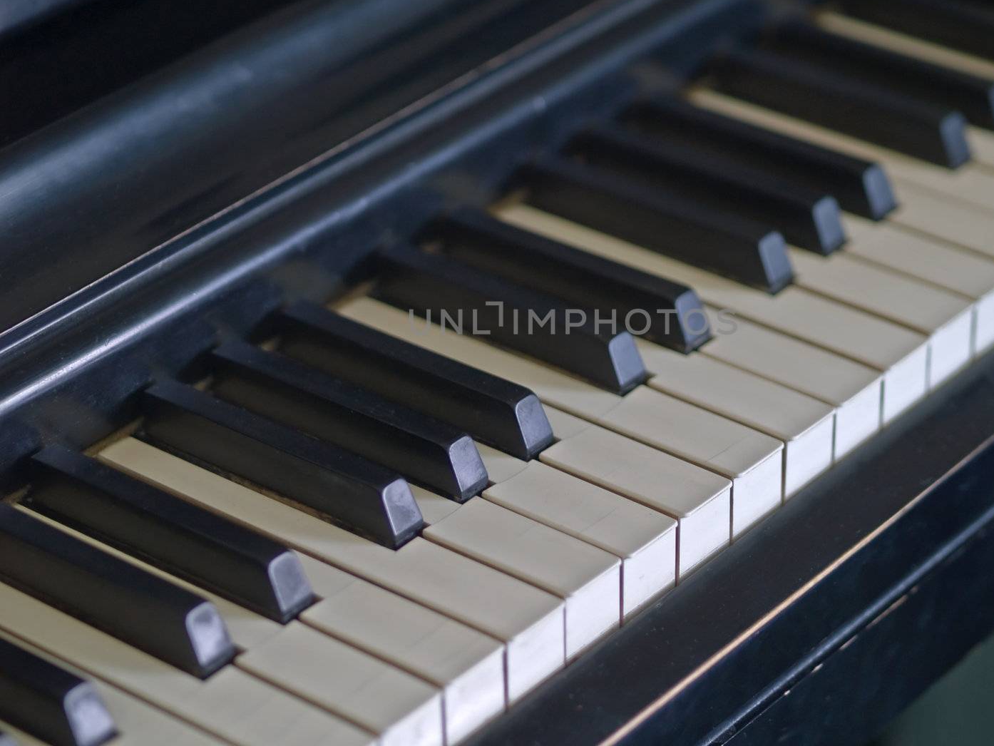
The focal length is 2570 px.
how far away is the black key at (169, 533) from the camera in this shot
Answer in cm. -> I'd estimate 68.1 centimeters.
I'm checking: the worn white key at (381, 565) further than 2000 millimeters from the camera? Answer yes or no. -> No
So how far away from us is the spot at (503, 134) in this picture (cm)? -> The depth is 83.1 centimeters.
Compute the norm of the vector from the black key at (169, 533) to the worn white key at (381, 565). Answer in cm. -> About 5.7 centimeters, straight-line.
